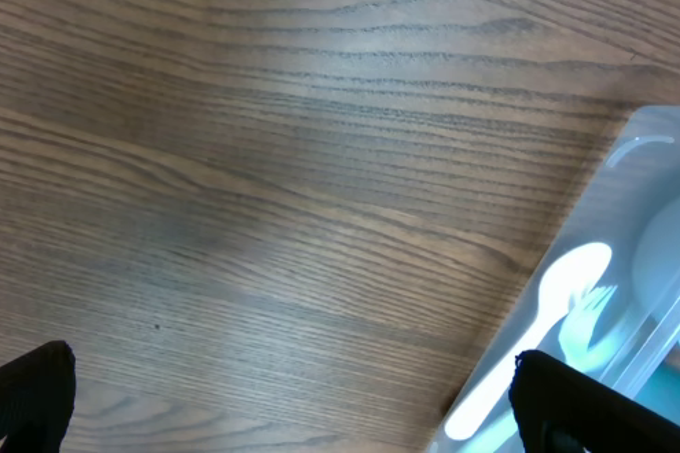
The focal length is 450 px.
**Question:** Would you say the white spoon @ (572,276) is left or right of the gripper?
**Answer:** It's right for the white spoon @ (572,276).

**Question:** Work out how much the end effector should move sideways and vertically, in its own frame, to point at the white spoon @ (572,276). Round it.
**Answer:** Move 17 cm right and 8 cm down.

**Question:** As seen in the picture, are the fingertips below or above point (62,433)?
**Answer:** The fingertips appear above point (62,433) in the picture.

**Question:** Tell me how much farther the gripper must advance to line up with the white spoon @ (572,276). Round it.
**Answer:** 15 cm more.

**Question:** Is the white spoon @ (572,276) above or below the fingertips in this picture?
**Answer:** The white spoon @ (572,276) appears above the fingertips in the picture.

